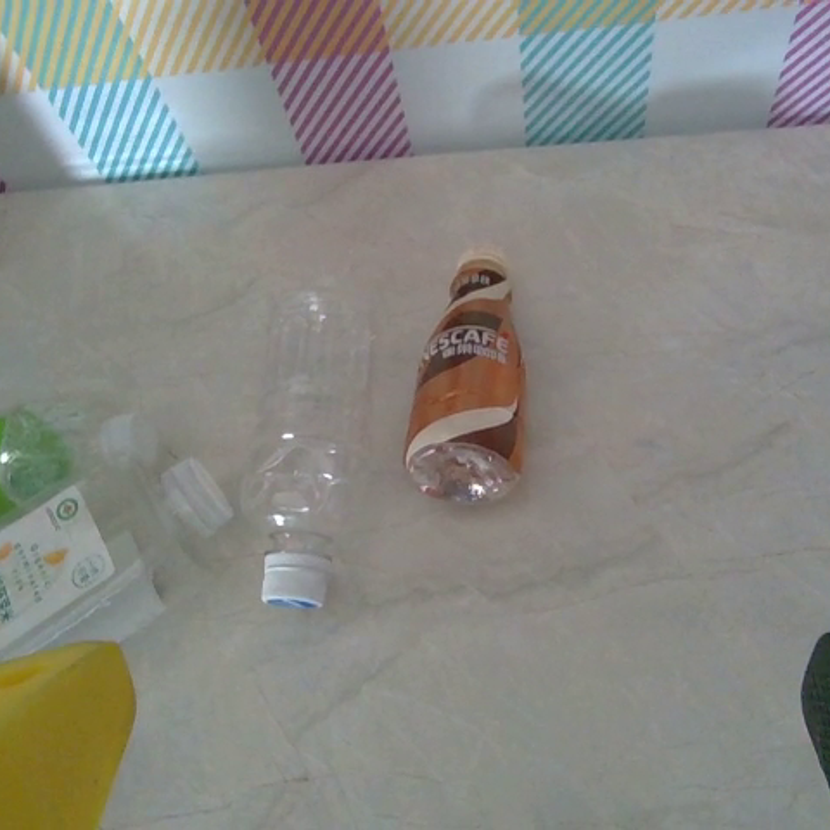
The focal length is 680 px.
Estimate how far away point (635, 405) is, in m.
0.380
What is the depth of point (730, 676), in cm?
30.3
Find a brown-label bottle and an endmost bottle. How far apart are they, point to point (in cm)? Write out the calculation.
Brown-label bottle: pixel (462, 453), depth ≈ 31.6 cm
Endmost bottle: pixel (298, 485), depth ≈ 32.7 cm
Gap across the image ≈ 8.0 cm
Depth gap = 32.7 - 31.6 = 1.1 cm
Total distance = sqrt(gap across the image^2 + depth gap^2) = sqrt(8.0^2 + 1.1^2) = 8.1 cm
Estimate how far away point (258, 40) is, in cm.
45.7
